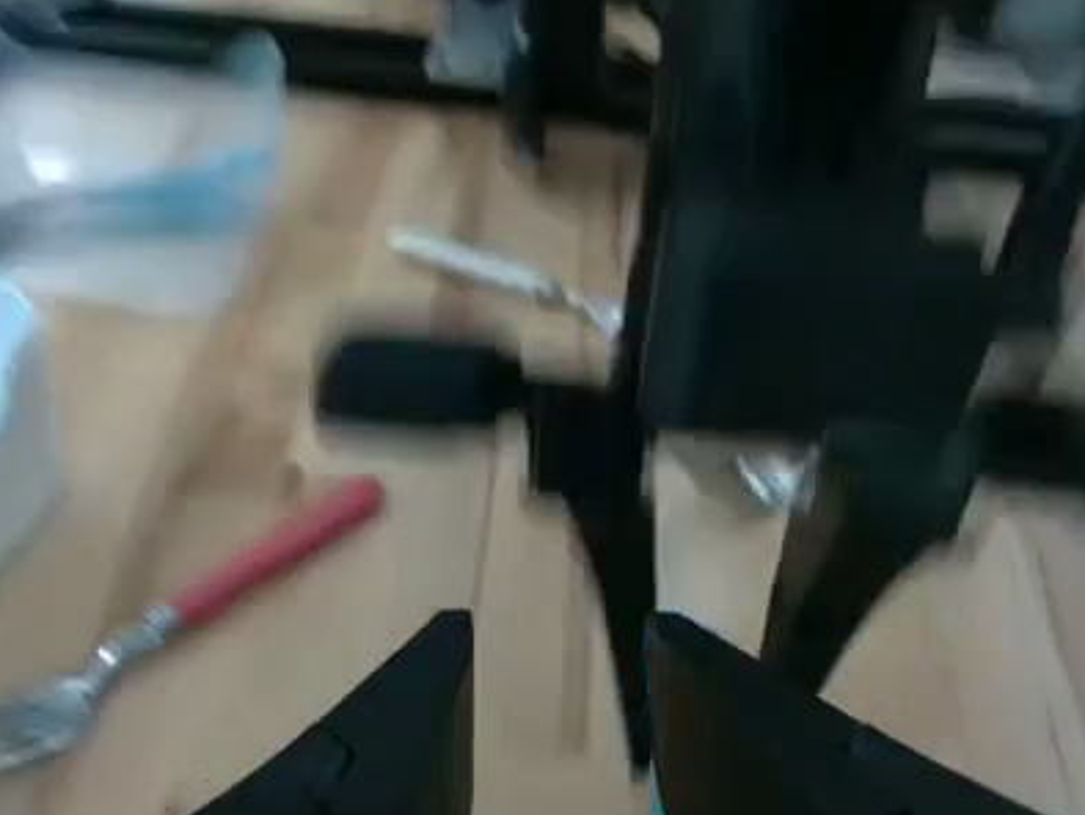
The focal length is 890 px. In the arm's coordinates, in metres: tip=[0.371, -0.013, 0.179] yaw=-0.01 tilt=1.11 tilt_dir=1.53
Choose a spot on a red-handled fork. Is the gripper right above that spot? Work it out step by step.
Red-handled fork: at (158, 637)
Where the gripper would land: below the image
Error right in the image ~ -0.111 m
Error up in the image ~ 0.115 m
Image right, in the arm's axes = (cos(yaw), sin(yaw)) = (cos(-0.01), sin(-0.01)) = (1.000, -0.010)
Image up, in the arm's axes = (-sin(yaw), cos(yaw)) = (0.010, 1.000)
Move = error right * image right + error up * image up = -0.111 * (1.000, -0.010) + 0.115 * (0.010, 1.000) = (-0.110, 0.116) m
Target = tip + move = (0.371, -0.013) + (-0.110, 0.116) = (0.261, 0.103) m
Length of the move = sqrt((-0.110)**2 + 0.116**2) = 0.160 m
Lined up (within 0.02 m)? 0.160 >= 0.02, so no
